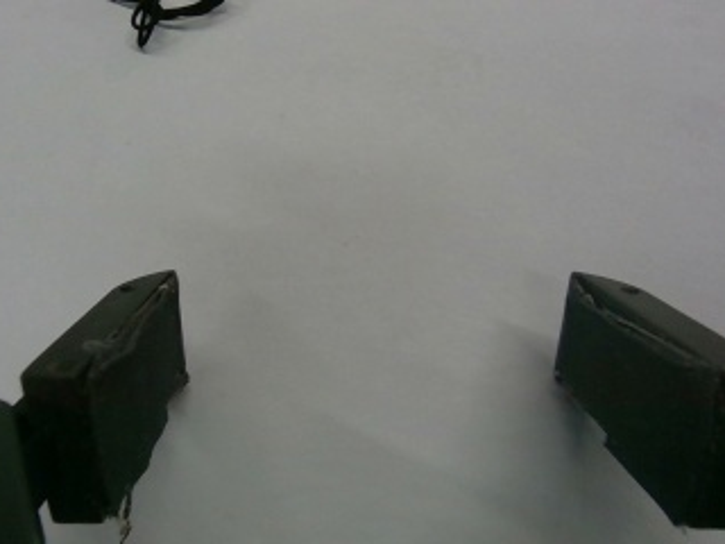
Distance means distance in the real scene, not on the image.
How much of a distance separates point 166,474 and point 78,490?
0.131ft

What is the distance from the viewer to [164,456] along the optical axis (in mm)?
101

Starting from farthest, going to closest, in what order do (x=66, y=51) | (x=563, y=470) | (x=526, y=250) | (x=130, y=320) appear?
(x=66, y=51), (x=526, y=250), (x=563, y=470), (x=130, y=320)

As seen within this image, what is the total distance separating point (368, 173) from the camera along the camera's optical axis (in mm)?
136

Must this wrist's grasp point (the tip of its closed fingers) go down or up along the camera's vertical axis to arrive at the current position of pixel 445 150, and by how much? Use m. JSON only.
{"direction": "up", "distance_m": 0.041}

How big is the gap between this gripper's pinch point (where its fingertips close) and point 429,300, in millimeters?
17

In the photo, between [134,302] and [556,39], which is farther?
[556,39]

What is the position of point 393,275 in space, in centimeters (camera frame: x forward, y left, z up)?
(12.2, -0.7, -0.1)

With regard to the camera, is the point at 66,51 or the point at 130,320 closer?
the point at 130,320

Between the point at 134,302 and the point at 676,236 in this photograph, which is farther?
the point at 676,236

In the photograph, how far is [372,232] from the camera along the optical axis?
127 millimetres

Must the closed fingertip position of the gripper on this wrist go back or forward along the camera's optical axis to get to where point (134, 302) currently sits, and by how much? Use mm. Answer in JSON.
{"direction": "back", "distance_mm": 36}

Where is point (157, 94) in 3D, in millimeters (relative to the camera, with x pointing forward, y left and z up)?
(150, 64, 56)

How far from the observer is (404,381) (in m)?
0.111

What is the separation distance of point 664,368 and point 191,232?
0.343 feet

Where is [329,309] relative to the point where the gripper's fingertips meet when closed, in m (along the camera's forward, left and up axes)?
(0.004, 0.009, -0.002)

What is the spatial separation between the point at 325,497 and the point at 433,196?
0.079m

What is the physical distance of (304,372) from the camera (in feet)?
0.362

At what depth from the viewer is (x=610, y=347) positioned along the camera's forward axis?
80mm

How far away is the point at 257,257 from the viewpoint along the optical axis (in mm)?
122

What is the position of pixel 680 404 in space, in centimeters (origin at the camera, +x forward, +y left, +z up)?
(6.8, -4.2, -1.7)

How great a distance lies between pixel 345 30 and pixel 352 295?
103 millimetres

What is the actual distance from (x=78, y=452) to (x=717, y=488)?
0.082 meters

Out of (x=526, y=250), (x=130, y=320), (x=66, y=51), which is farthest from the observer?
(x=66, y=51)

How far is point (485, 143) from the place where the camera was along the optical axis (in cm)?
14.5

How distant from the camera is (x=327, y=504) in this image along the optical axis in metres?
0.098
